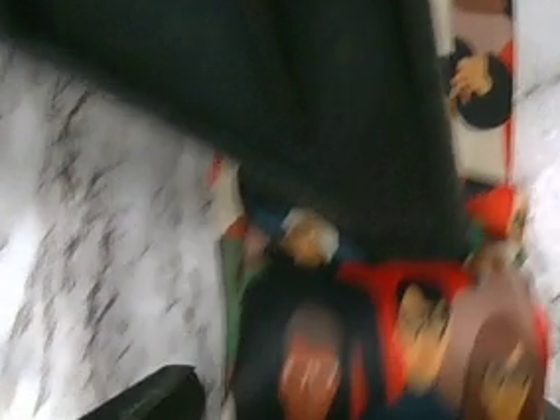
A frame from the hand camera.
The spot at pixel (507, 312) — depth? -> About 0.116 meters from the camera.
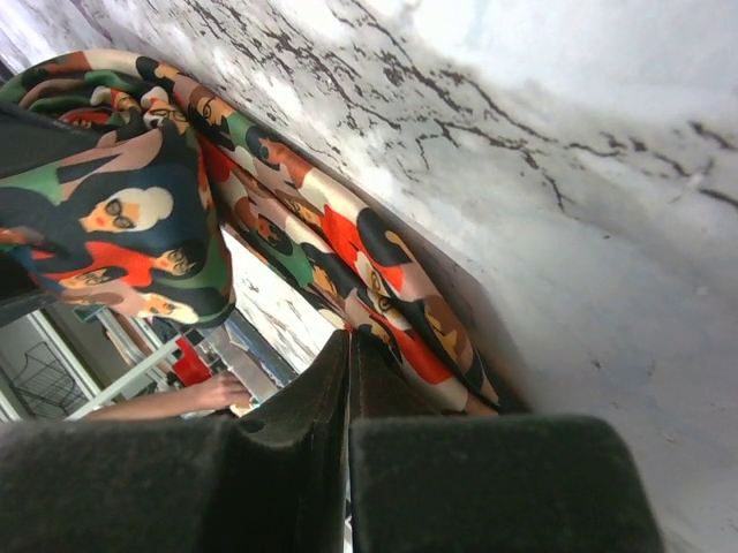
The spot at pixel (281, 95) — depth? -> About 0.093 meters from the camera.
